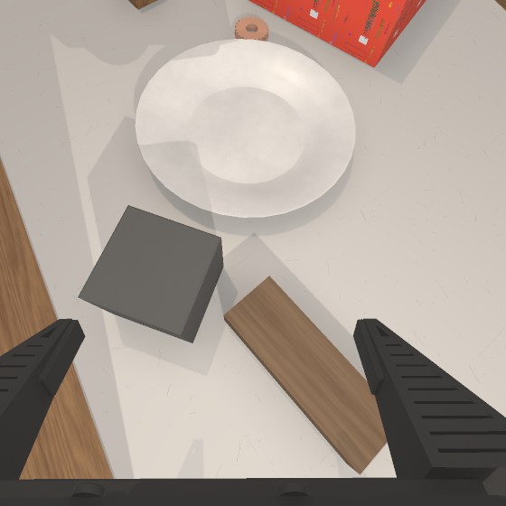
the block at 311,372 left/right of gripper ... Right.
the cube at 156,274 left or right of hand ... Left.
L/R of the gear w.r.t. gripper ... Right.
the cube at 156,274 forward distance from tips along the gripper's axis ... 0.08 meters.
the surface at 60,133 sideways distance from gripper ... 0.17 meters left.
sideways offset of the surface at 466,361 from fingertips ... 0.18 meters right.
